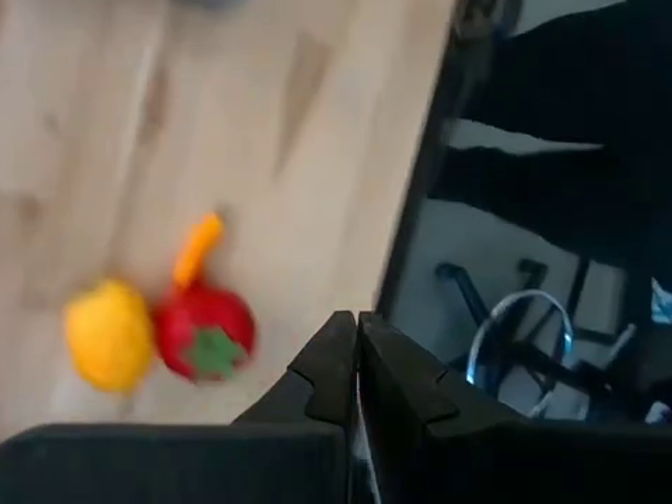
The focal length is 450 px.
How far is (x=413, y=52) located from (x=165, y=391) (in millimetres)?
349

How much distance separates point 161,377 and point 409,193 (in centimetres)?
26.3

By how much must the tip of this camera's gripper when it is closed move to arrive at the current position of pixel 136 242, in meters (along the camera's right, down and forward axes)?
(-0.149, -0.027, 0.208)

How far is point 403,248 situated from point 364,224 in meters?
0.049

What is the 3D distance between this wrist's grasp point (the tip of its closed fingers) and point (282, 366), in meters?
0.294

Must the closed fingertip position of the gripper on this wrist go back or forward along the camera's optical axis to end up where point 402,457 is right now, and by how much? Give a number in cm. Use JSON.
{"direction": "back", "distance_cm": 4.0}

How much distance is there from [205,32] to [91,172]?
12.6 cm

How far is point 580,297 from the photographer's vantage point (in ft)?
5.513

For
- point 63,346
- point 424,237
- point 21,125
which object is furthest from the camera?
point 424,237

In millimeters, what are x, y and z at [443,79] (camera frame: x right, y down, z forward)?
(97, -157, 415)

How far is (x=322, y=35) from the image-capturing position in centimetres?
35.8

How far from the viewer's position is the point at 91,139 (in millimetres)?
295

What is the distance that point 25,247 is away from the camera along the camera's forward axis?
287mm

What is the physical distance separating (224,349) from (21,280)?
5.57 inches

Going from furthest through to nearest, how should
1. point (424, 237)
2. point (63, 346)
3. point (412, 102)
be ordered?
point (424, 237) → point (412, 102) → point (63, 346)

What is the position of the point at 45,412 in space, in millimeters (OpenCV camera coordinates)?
(-204, 113, 307)

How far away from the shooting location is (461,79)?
16.56 inches

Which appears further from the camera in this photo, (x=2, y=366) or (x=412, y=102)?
(x=412, y=102)

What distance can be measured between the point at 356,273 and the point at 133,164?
203 mm

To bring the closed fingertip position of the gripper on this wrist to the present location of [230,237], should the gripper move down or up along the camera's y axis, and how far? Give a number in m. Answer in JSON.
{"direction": "up", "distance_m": 0.031}

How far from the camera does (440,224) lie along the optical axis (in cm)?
44.5

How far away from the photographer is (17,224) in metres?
0.283

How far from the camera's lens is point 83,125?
29.2cm

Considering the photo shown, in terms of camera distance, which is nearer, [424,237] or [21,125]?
[21,125]

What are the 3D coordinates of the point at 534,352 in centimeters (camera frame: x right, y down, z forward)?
(69.3, 35.2, 161.1)

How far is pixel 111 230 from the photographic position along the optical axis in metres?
0.309

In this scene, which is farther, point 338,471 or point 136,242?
point 136,242
